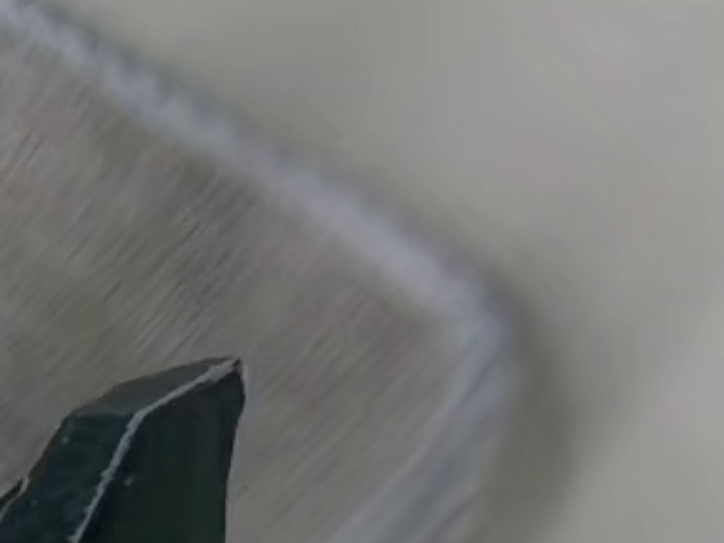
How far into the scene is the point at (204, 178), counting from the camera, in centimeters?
18.1 cm
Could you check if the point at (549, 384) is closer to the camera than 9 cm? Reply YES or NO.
NO
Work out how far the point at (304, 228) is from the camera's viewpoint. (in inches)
6.9 in
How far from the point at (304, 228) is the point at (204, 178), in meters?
0.021 m
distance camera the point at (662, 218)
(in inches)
6.8 in
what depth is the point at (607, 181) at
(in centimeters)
17.5 cm
